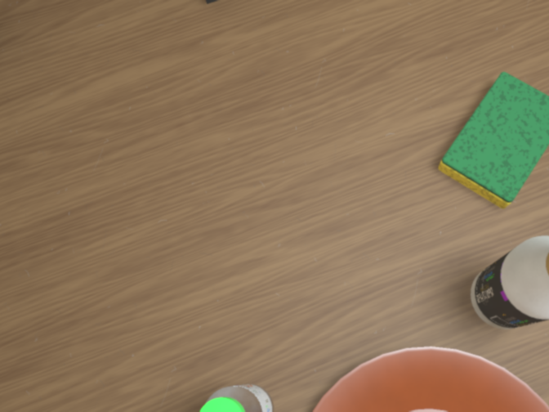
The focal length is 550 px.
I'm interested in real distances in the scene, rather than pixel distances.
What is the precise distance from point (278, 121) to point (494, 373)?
1.003 ft

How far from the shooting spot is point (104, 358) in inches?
19.76

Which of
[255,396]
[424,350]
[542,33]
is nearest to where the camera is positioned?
[255,396]

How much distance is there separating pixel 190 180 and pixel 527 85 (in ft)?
1.102

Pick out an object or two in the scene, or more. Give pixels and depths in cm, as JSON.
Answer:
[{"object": "sponge", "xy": [504, 140], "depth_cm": 49.4}, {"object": "bottle", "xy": [537, 282], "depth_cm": 35.3}]

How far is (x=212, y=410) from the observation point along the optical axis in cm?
35.9

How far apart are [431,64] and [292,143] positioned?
0.165 meters

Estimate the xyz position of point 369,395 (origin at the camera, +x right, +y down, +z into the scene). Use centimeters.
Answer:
(8.0, 15.9, 45.5)

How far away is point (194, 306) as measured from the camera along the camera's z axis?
0.507 m

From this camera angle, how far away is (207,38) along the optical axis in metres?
0.589

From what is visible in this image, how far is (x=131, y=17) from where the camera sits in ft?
1.992

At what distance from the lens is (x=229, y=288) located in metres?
0.508

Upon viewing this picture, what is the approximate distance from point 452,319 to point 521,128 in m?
0.187

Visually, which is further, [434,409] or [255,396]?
[434,409]

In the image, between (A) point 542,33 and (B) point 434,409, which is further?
(A) point 542,33

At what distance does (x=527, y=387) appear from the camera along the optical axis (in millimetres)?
436

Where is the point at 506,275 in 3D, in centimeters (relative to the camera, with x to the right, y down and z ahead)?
(16.4, 5.0, 38.0)

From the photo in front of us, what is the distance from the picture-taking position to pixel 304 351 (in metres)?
0.484
